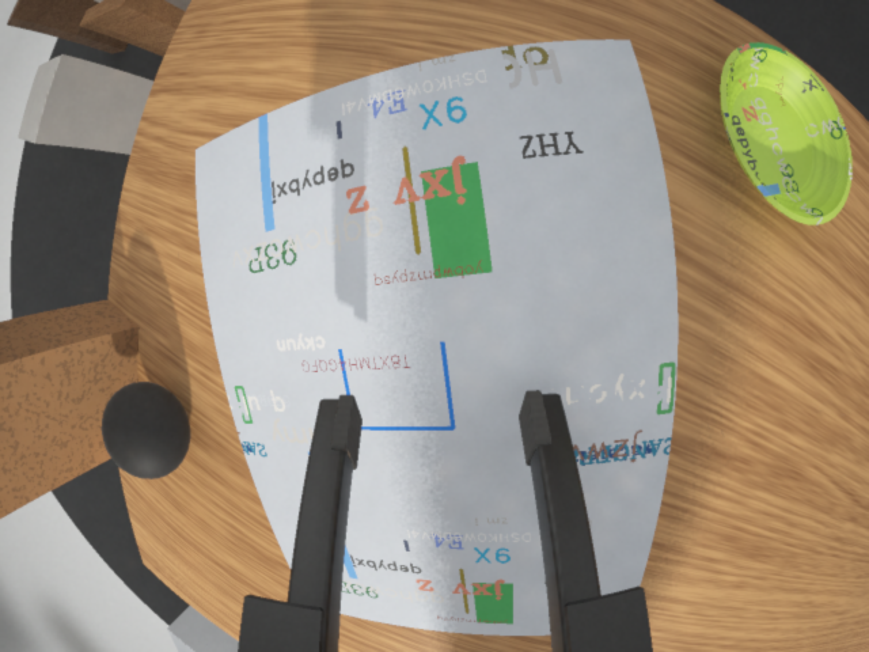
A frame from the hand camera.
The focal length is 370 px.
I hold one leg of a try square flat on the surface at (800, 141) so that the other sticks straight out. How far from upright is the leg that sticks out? 0 degrees
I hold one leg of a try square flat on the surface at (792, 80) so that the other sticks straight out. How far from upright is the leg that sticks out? 52 degrees
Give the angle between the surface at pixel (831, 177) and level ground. 52 degrees
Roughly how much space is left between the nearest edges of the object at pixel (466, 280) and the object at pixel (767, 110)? 1 inch
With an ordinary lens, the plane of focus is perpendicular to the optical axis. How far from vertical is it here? 73 degrees
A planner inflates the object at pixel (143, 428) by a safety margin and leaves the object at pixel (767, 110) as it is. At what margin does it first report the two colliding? 11 inches
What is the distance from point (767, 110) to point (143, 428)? 13 inches
